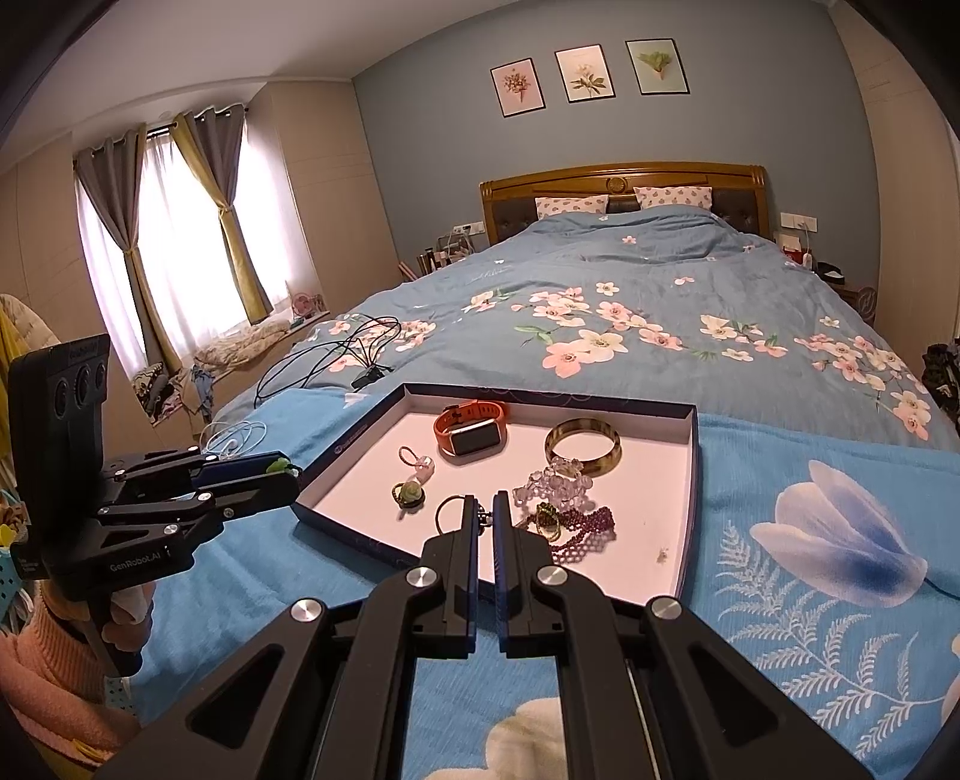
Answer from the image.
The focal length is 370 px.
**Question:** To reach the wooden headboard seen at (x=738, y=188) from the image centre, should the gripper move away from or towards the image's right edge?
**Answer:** towards

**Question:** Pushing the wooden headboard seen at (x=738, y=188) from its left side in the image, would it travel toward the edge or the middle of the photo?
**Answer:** the edge

